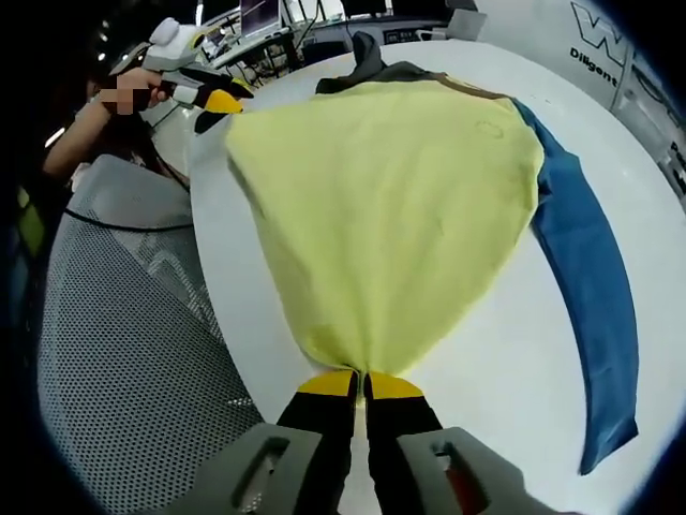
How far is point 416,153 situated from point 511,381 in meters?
0.19

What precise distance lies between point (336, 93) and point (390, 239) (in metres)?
0.26

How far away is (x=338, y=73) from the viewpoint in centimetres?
31.6

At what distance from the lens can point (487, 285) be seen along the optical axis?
0.410 feet

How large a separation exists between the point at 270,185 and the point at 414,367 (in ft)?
0.61

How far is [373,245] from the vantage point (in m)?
0.14

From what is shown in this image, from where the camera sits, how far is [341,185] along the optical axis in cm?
17.0

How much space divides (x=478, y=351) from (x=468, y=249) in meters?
0.07

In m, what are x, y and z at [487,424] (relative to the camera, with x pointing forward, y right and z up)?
(0.093, 0.077, -0.092)

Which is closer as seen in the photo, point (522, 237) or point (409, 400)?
point (409, 400)

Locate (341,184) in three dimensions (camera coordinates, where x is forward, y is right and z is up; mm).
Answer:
(171, -11, 67)

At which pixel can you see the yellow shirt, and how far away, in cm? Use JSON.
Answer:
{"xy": [397, 205], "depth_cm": 15.4}

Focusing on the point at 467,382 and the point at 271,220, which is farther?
the point at 271,220

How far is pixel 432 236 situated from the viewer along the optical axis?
139 mm

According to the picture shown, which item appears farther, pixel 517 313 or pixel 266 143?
pixel 266 143

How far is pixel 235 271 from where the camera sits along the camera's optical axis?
0.16 m

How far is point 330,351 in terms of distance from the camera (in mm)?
121

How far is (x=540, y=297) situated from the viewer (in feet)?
0.38
